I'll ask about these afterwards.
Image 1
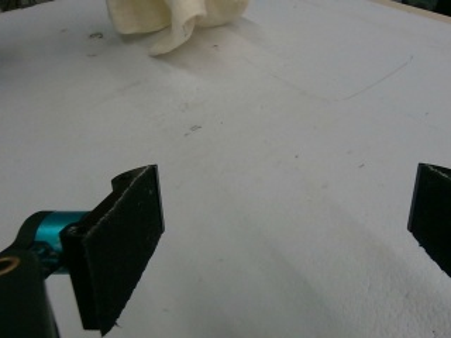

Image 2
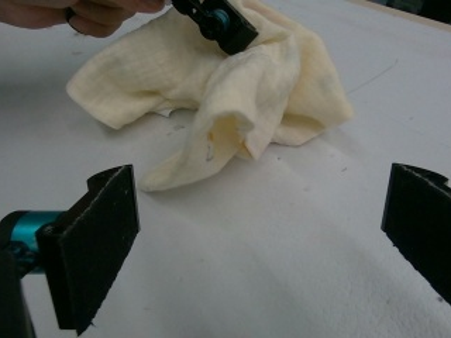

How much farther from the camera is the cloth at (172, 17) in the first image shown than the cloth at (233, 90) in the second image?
16.3 cm
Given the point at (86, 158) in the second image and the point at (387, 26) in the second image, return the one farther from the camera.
the point at (387, 26) in the second image
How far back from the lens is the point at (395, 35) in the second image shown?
~35.0 cm
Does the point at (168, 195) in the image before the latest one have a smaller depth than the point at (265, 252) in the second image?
no
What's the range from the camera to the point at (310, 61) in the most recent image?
~20.6 cm
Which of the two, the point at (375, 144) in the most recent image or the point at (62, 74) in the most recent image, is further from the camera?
the point at (62, 74) in the most recent image
